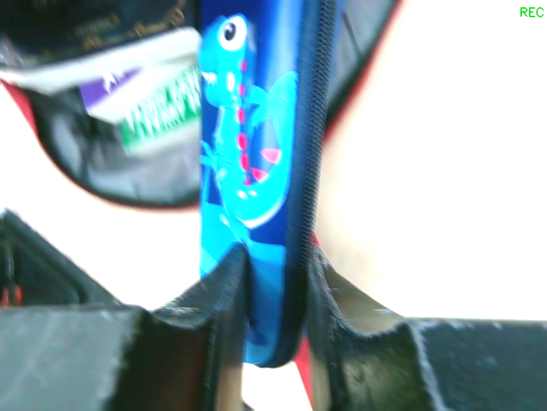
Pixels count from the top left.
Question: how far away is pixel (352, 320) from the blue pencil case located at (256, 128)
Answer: roughly 0.079 metres

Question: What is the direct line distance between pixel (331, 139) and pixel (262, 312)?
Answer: 0.142 metres

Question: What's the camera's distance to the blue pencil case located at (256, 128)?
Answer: Maybe 0.123 metres.

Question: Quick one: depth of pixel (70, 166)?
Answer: The camera is 0.244 metres from pixel (70, 166).

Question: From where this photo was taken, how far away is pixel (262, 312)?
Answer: Pixel (262, 312) sits about 0.127 metres away.

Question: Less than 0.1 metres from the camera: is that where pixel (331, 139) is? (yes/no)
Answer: No

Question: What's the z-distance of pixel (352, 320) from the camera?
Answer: It's 0.068 metres away.

